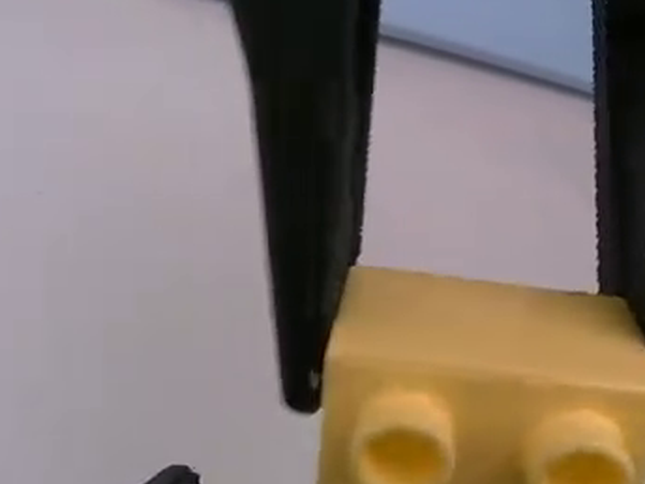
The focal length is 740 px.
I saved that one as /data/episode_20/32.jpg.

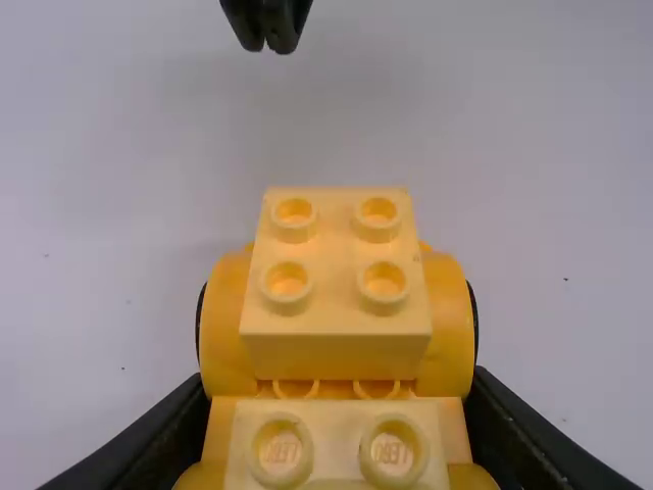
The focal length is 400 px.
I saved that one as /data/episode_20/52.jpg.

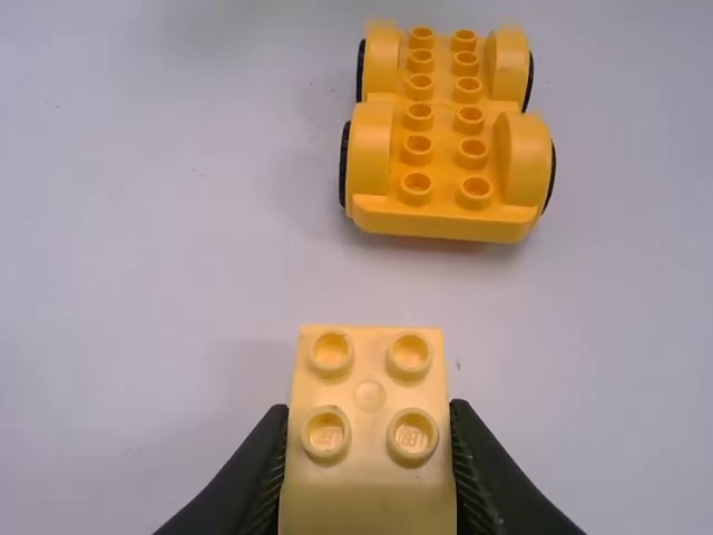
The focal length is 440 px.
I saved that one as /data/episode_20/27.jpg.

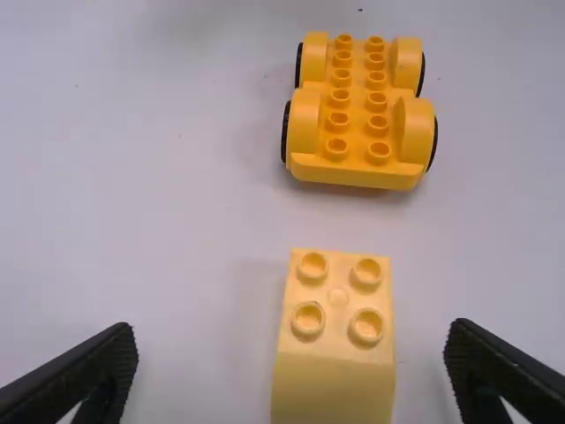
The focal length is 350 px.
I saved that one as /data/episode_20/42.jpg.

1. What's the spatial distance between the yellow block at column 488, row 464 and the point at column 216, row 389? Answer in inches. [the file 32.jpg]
9.6 inches
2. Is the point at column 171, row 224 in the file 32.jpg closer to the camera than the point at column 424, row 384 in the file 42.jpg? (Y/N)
N
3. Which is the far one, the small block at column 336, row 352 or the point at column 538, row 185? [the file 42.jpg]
the point at column 538, row 185
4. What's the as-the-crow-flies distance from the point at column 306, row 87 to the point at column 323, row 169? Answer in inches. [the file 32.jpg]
0.3 inches
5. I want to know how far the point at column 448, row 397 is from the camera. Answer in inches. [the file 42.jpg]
4.1 inches
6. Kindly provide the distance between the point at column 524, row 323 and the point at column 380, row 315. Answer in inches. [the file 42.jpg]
2.4 inches
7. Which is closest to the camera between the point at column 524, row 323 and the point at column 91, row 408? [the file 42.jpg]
the point at column 91, row 408
